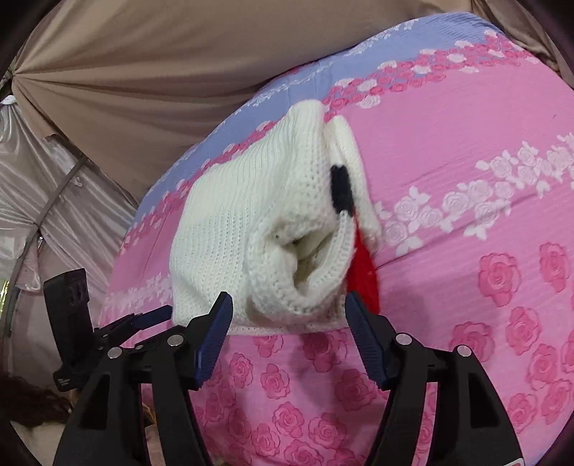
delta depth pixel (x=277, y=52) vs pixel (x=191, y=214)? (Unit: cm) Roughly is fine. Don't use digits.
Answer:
eighteen centimetres
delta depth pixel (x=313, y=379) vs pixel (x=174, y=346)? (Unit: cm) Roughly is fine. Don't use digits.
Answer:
eight centimetres
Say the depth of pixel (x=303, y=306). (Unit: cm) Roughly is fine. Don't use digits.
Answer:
thirteen centimetres
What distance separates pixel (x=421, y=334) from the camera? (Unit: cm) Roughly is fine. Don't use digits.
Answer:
twelve centimetres
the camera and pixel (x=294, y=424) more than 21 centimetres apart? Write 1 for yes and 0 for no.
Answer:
0
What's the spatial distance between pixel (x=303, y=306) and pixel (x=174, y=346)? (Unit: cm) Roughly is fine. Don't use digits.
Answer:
eight centimetres
